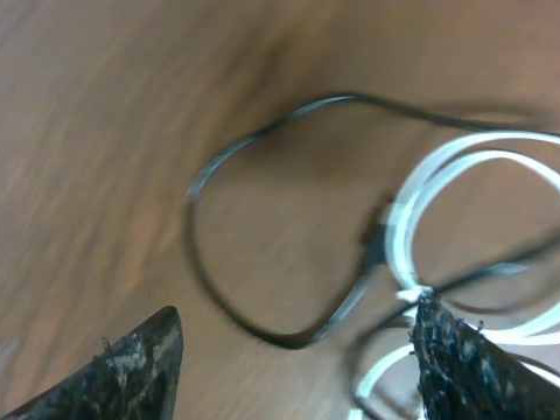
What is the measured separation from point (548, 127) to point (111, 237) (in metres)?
0.263

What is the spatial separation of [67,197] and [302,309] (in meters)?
0.175

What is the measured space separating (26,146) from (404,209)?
0.849 feet

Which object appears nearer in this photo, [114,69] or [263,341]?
[263,341]

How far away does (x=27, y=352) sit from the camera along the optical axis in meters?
0.259

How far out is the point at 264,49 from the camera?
0.231 meters

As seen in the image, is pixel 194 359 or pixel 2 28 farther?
pixel 2 28

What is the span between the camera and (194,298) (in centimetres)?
23.3

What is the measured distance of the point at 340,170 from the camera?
8.49 inches

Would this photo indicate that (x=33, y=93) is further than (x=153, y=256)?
Yes

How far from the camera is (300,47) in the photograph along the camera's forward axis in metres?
0.225

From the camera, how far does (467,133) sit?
0.657ft

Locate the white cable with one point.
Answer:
[503, 153]

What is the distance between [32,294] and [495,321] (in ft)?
0.947

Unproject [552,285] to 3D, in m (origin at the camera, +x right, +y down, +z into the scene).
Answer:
(0.138, 0.038, 0.187)

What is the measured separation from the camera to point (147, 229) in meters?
0.243

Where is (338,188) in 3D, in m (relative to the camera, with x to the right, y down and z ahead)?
(0.034, -0.012, 0.215)

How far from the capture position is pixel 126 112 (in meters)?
0.251
